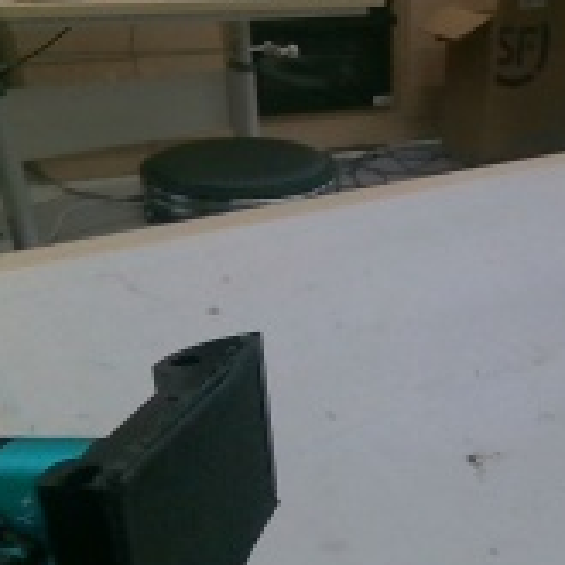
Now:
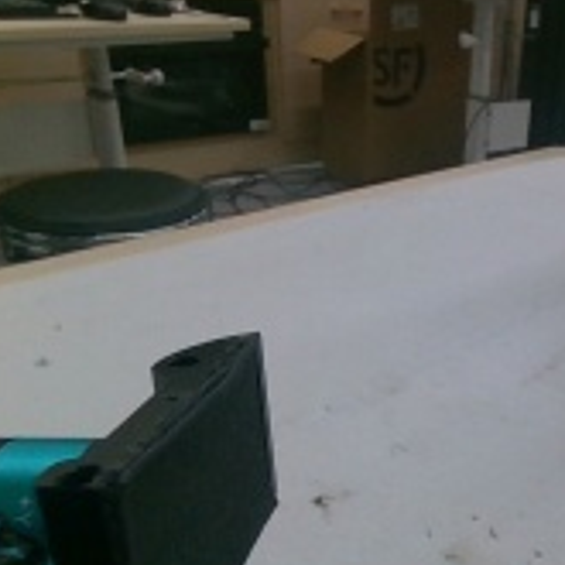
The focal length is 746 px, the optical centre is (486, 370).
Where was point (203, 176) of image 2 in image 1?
[328, 148]
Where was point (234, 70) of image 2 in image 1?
[361, 46]
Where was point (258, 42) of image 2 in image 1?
[387, 19]
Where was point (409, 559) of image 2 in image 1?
[560, 522]
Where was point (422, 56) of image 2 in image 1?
[547, 36]
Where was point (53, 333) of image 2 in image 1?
[222, 285]
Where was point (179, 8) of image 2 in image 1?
out of view
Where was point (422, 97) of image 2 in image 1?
[544, 78]
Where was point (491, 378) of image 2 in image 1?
out of view
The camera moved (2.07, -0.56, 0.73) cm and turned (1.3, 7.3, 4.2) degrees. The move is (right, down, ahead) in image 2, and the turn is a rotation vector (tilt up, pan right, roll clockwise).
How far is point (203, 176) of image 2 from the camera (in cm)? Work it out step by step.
Same point in image 1: (328, 148)
Lens distortion: small
Without the rotation = (328, 148) rotated by (-1.3, -7.3, -4.2) degrees = (211, 174)
Disparity in x = 211 - 203 = 8 px, too small to triangulate
Depth by eye ≈ 269.8 cm
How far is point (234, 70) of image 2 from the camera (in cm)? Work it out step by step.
Same point in image 1: (361, 46)
Lens distortion: small
Without the rotation = (361, 46) rotated by (-1.3, -7.3, -4.2) degrees = (239, 70)
Disparity in x = 239 - 234 = 5 px, too small to triangulate
Depth by eye ≈ 264.5 cm
